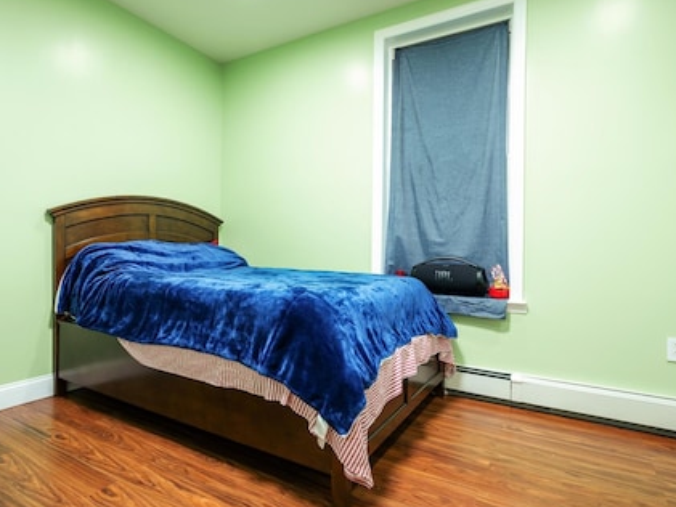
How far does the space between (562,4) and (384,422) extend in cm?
252

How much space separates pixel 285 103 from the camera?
3.36 m

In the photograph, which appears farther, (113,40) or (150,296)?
(113,40)

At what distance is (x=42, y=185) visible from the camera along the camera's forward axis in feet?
7.38

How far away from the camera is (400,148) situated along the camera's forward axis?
9.59 ft

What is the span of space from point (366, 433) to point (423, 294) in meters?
1.04

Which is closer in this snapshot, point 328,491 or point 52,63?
point 328,491

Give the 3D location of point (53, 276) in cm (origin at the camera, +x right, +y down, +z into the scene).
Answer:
(-178, 15, 230)

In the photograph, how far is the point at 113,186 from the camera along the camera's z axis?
270cm

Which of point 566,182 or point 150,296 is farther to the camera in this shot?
point 566,182

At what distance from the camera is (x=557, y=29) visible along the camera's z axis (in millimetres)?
2528

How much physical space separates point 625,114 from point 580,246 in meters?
0.73

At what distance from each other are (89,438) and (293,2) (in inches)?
117

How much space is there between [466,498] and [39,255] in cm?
254

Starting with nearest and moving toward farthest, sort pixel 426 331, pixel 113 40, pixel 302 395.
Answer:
pixel 302 395 → pixel 426 331 → pixel 113 40

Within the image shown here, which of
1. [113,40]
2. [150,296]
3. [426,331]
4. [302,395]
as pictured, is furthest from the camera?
[113,40]

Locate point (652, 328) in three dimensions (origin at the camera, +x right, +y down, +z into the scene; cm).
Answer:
(159, 38, 236)

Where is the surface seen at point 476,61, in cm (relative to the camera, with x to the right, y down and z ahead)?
(85, -123, 272)

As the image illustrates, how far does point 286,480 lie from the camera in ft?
5.31

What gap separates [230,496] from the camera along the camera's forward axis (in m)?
1.48

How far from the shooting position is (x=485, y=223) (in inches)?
106

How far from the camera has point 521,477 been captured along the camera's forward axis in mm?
1766

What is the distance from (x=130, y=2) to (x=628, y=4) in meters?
3.05
